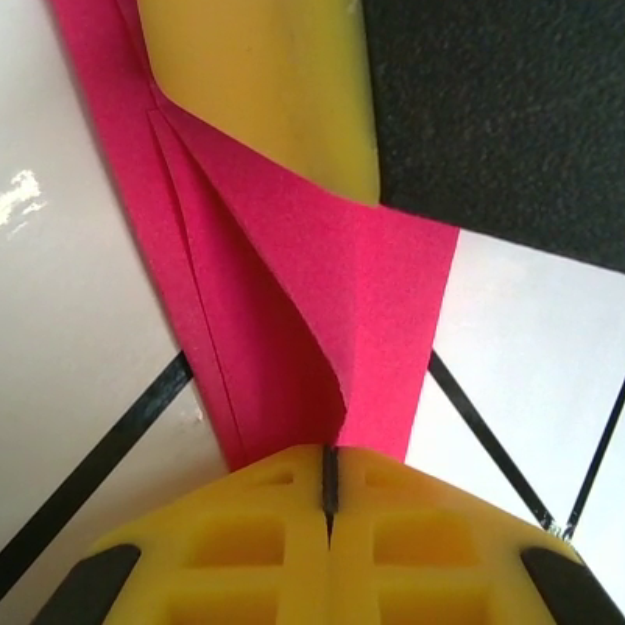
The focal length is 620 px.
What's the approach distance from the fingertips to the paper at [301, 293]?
1.4 centimeters
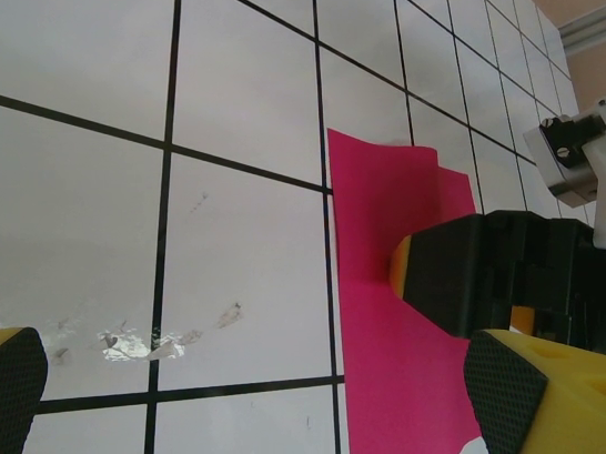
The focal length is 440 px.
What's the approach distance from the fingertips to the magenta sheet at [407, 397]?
10.4 centimeters
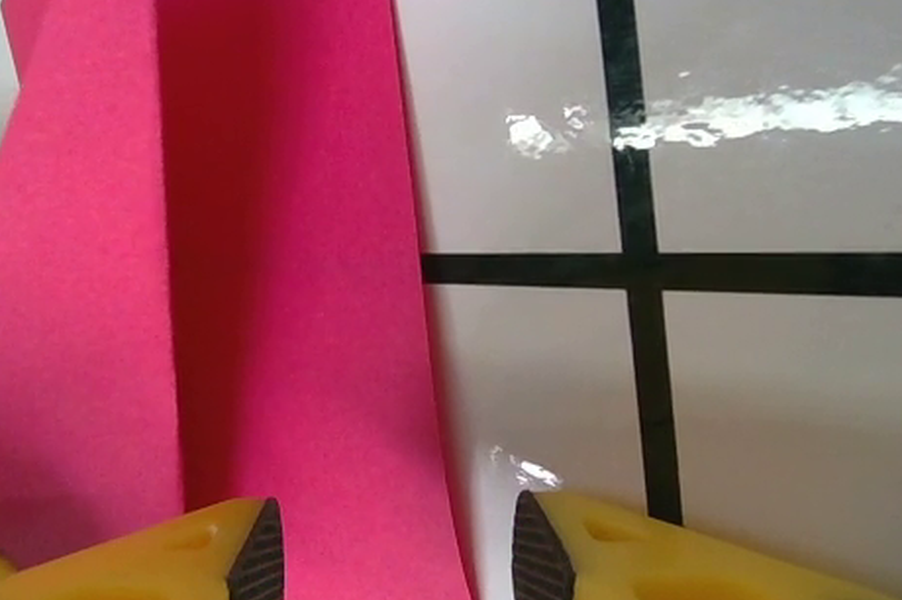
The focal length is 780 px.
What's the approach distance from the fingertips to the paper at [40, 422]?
2.6 centimeters
